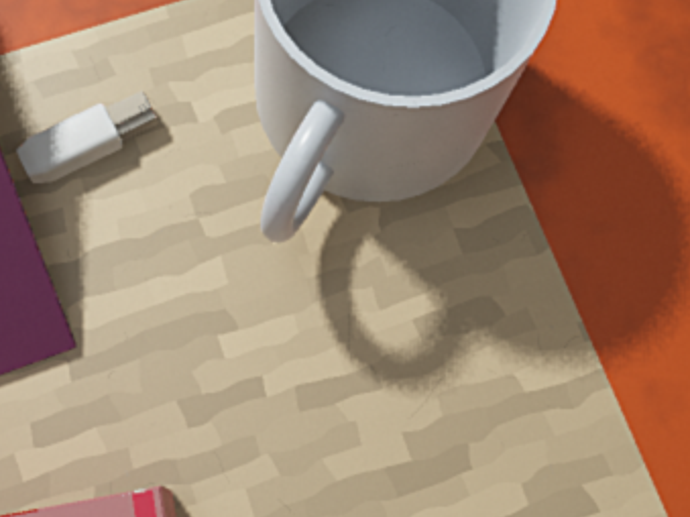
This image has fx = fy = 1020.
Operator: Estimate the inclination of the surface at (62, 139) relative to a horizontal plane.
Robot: about 1°
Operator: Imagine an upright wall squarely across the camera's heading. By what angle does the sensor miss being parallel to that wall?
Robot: about 75°
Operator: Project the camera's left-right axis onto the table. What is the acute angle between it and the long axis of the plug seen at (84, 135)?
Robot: about 29°
